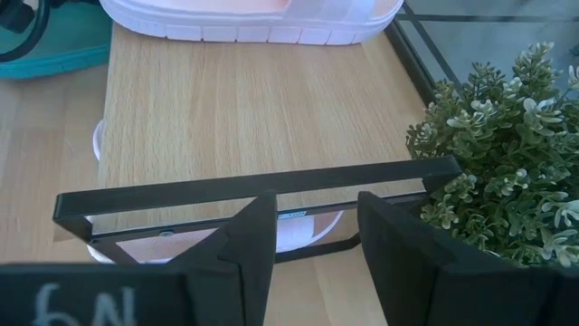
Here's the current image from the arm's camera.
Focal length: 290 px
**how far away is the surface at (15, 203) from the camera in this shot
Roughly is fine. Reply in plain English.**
Looking through the camera, the surface at (15, 203) is about 27 cm away.

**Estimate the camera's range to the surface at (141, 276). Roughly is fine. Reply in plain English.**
In this image, the depth of the surface at (141, 276) is roughly 3 cm.

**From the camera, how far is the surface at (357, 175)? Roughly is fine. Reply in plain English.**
Along the camera's viewing axis, the surface at (357, 175) is 16 cm out.

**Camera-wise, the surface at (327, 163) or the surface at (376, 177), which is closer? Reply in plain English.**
Measured from the camera, the closer of the surface at (327, 163) and the surface at (376, 177) is the surface at (376, 177).

